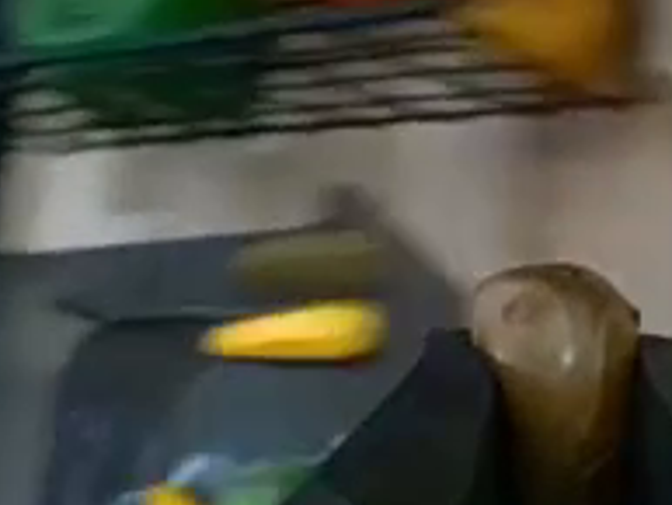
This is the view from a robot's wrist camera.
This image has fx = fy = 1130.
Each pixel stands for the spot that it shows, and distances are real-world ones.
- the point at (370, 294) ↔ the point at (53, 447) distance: 5.6in.
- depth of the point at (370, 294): 13.2in.
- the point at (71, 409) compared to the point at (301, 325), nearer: The point at (301, 325).
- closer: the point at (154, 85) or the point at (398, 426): The point at (398, 426).
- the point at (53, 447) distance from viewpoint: 16.1in.
